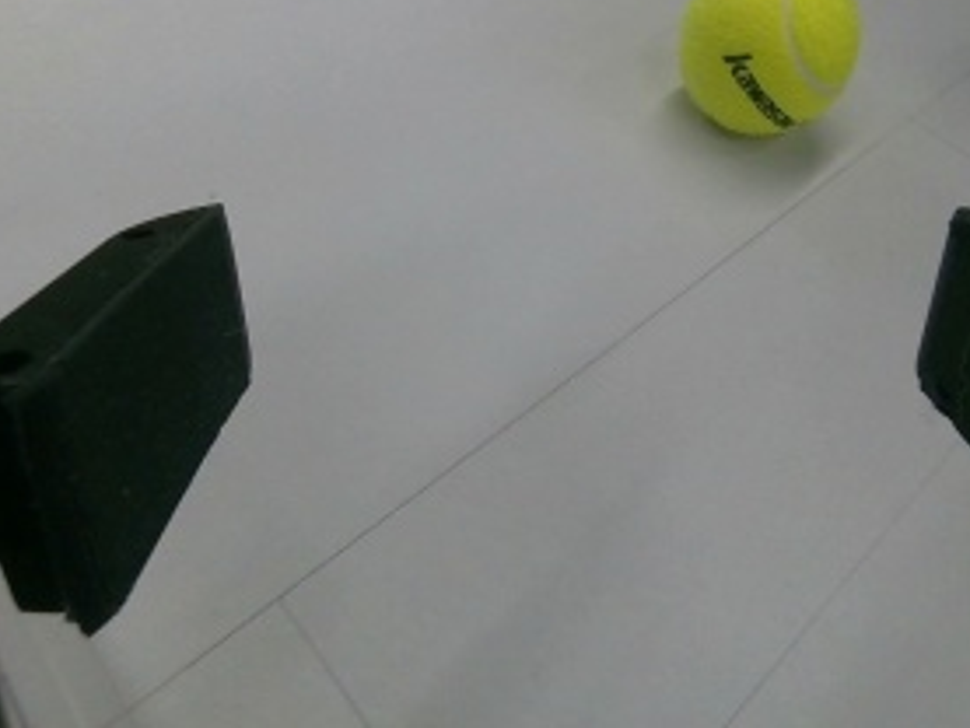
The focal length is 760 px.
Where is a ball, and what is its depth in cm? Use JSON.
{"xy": [768, 43], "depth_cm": 26.3}
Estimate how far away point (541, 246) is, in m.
0.261
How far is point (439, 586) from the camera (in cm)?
18.9
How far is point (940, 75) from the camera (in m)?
0.350
